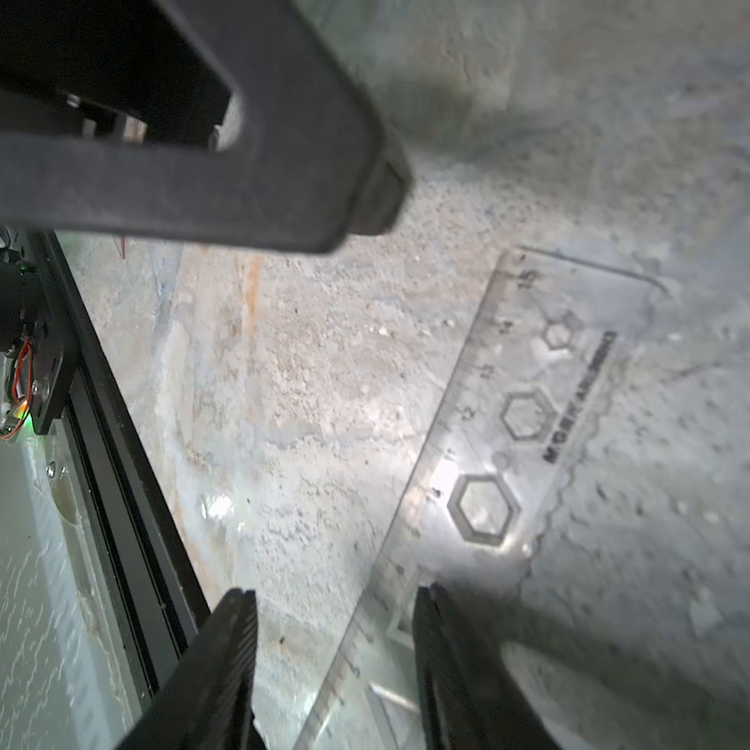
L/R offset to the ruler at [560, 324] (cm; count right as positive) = +4.4
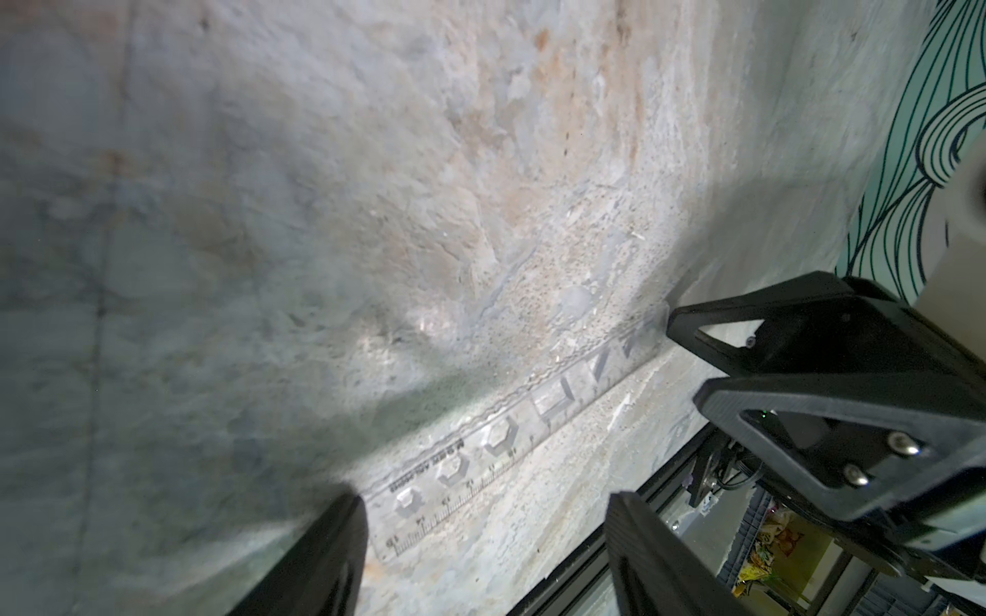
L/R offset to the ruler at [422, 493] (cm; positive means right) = -2.1
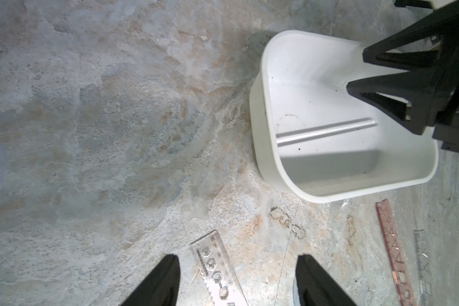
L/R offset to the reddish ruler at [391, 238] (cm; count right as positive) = +23.5
